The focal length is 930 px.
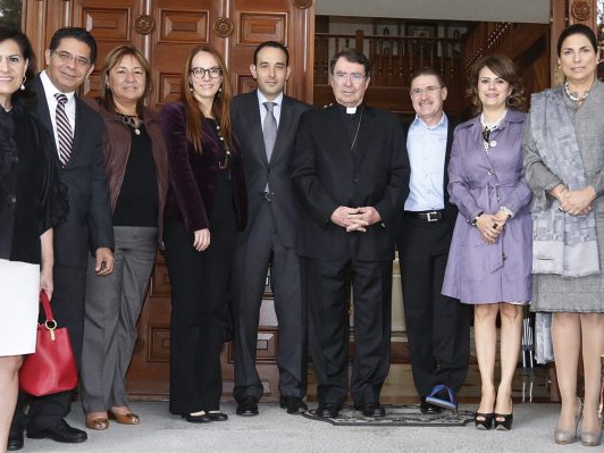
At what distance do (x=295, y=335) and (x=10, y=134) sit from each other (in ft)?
6.21

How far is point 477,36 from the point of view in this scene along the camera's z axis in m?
13.0

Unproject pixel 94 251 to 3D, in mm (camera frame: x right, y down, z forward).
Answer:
(-887, 107, 3969)

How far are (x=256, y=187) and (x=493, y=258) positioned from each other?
1.22 meters

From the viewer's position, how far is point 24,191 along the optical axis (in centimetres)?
313

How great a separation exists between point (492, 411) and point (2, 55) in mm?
2533

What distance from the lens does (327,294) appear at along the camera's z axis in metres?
4.36

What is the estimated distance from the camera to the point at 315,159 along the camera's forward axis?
4.42 metres

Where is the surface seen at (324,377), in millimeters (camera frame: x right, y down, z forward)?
(105, 717, 4388)

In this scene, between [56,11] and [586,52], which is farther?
[56,11]

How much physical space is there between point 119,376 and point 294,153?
1.33 meters

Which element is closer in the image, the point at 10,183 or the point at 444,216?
the point at 10,183

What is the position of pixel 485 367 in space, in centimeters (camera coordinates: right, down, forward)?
(81, 62, 409)

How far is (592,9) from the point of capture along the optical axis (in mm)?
5112

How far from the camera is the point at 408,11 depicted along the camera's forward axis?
8953 millimetres

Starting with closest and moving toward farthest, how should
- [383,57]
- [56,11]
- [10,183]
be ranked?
[10,183] → [56,11] → [383,57]

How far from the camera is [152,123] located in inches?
166

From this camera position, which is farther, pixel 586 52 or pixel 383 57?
pixel 383 57

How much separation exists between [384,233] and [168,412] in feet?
4.44

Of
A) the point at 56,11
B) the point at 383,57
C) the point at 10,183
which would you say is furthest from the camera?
the point at 383,57

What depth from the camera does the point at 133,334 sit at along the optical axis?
425cm

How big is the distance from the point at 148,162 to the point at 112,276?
1.75 ft

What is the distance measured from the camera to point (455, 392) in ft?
14.7
